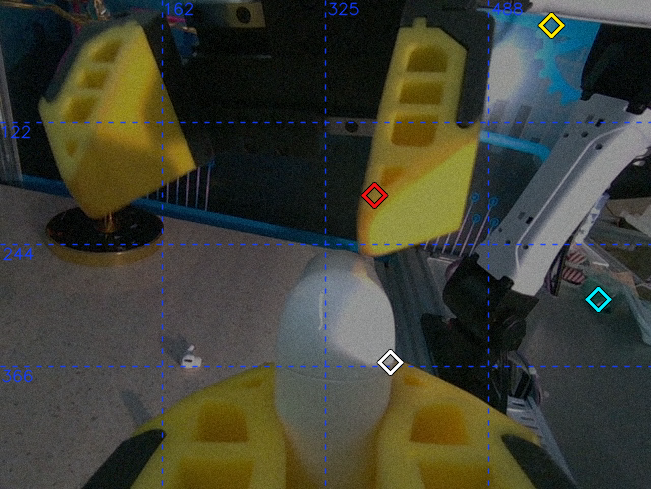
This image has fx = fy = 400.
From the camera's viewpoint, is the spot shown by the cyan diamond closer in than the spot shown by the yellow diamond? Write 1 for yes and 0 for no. 0
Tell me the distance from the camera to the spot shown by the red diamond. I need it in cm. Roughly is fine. The camera's distance to the spot shown by the red diamond comes out to 9 cm.
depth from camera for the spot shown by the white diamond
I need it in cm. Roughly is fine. The spot shown by the white diamond appears at a camera distance of 7 cm.
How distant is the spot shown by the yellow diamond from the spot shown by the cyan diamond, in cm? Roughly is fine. A string stretched from the spot shown by the cyan diamond to the spot shown by the yellow diamond would measure 47 cm.
